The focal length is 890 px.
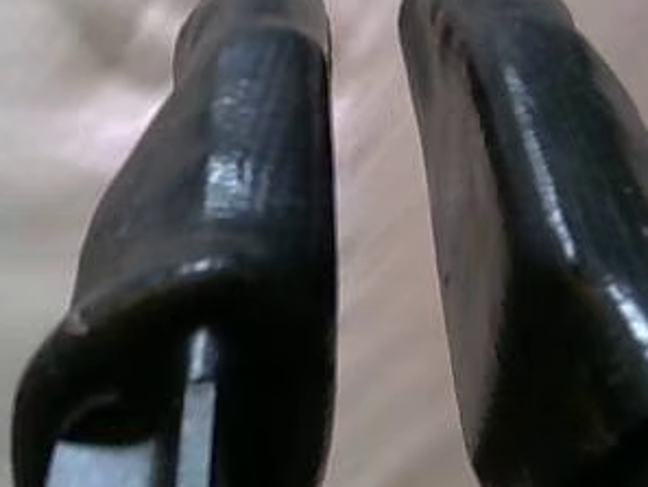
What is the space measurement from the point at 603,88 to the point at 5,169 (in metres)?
0.295

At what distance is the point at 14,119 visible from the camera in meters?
0.335

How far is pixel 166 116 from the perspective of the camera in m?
0.077

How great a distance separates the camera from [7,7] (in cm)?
35.0

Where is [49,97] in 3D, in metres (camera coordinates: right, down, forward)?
(-0.106, -0.057, 0.336)

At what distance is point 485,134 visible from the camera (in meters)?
0.069

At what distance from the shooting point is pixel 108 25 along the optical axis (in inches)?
13.53

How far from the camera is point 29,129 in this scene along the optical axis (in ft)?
1.091

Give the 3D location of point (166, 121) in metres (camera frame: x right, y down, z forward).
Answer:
(-0.014, -0.011, 0.077)

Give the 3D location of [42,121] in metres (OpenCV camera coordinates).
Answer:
(-0.107, -0.047, 0.333)

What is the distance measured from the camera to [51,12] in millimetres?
348

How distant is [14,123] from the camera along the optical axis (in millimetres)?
334

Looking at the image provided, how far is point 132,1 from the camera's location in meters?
0.345
